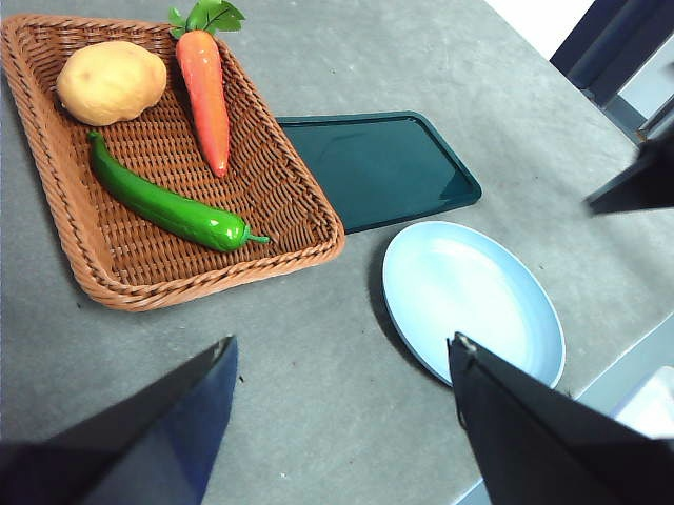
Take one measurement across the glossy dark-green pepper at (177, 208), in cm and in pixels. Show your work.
Actual span ~ 13.3 cm
Endpoints: (92, 158), (239, 245)
Span in pixels = sqrt((239 - 92)**2 + (245 - 158)**2) = 171 px
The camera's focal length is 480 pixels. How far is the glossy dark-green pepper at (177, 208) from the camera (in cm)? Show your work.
Distance = focal length * actual span / span in pixels = 480 * 13.3 / 171 = 37.3 cm
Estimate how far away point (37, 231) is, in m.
0.351
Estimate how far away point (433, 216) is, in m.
0.551
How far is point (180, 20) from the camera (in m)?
0.462
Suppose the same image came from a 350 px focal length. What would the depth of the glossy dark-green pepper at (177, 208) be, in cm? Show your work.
Distance = focal length * actual span / span in pixels = 350 * 13.3 / 171 = 27.2 cm
